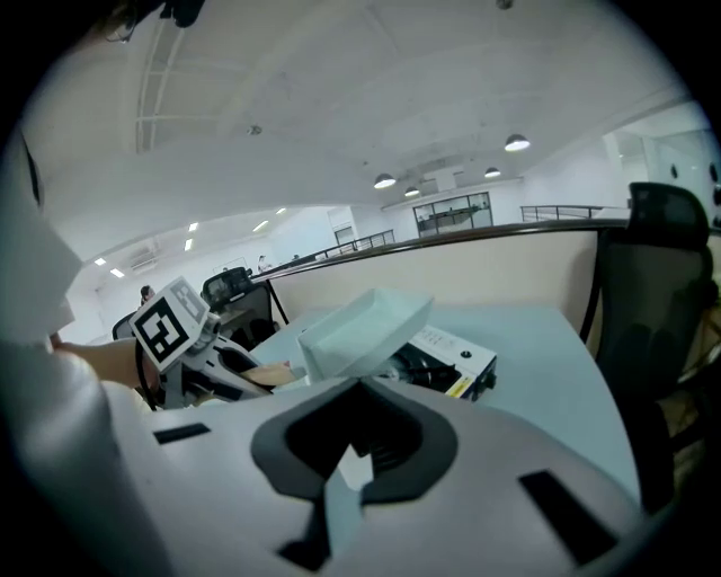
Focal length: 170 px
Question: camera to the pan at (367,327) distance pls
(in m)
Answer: 0.31

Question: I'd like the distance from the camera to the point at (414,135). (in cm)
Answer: 324

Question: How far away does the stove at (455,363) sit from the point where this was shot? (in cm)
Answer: 28

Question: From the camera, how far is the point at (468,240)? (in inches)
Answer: 21

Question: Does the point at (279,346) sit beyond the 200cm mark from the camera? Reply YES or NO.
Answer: NO

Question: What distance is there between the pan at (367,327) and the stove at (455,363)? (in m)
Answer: 0.18

